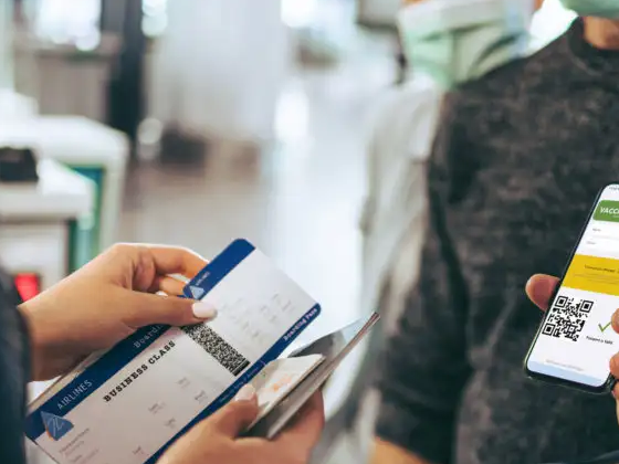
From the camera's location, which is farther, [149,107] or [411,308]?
[149,107]

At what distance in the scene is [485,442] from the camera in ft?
3.52

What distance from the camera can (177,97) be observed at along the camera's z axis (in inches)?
340

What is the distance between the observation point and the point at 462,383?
4.00ft

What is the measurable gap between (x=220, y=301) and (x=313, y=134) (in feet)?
33.2

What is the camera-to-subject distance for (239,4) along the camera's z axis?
8.10m

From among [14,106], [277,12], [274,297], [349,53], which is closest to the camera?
[274,297]

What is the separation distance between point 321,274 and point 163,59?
15.0 ft

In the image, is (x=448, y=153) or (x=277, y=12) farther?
(x=277, y=12)

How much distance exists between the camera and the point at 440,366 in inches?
47.6

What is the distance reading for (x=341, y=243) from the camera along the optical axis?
5.48 meters

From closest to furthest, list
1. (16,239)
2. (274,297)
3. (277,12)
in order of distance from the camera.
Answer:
1. (274,297)
2. (16,239)
3. (277,12)

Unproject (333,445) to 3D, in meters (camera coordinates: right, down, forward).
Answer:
(0.06, 0.51, 2.36)

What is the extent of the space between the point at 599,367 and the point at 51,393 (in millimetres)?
421

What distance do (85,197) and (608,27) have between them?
62.4 inches

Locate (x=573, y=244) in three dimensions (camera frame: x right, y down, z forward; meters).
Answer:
(0.24, 0.01, 0.90)

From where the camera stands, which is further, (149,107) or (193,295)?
(149,107)

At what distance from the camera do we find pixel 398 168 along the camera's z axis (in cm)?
225

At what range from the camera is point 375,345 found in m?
2.20

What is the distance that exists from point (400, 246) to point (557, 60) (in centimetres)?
105

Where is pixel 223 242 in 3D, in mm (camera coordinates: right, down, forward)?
(-431, 55, 5105)

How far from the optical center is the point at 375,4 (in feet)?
46.8

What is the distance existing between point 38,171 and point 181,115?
245 inches
